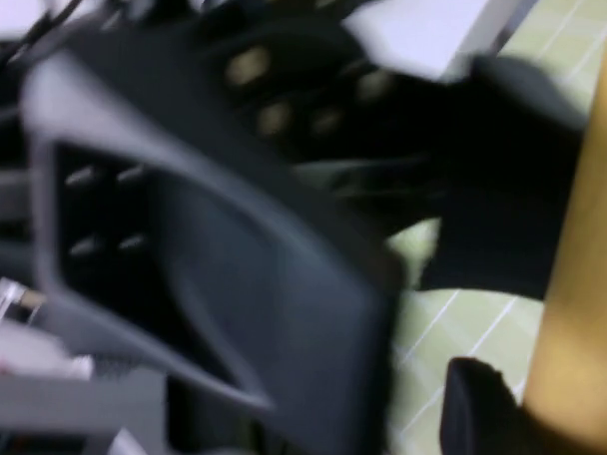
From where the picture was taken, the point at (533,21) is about 46.0 centimetres away.
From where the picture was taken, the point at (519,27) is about 46.8 centimetres away.
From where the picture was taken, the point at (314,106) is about 12.6 centimetres away.
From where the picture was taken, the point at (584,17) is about 42.5 centimetres away.
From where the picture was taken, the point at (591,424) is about 9.1 centimetres away.
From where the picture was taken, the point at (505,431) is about 8.6 centimetres away.
